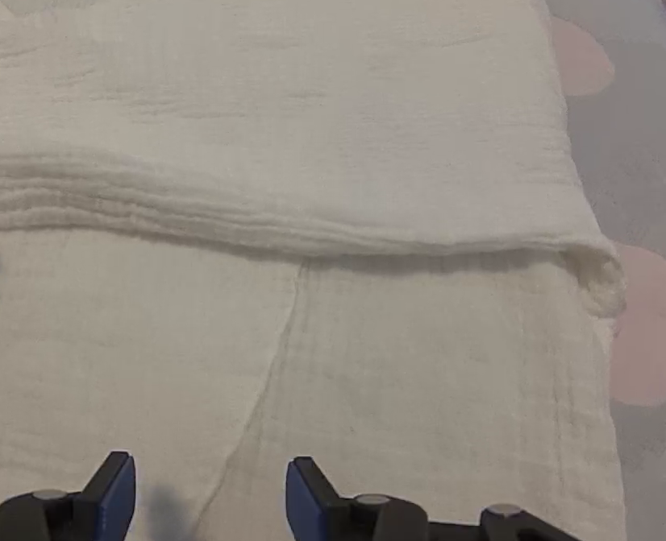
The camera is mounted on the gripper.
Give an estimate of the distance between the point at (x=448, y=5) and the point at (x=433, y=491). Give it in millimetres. 216
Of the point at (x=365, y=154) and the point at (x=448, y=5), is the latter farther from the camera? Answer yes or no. Yes
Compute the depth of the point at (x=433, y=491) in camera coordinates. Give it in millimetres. 189
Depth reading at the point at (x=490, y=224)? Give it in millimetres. 216
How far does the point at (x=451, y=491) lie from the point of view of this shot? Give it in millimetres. 189
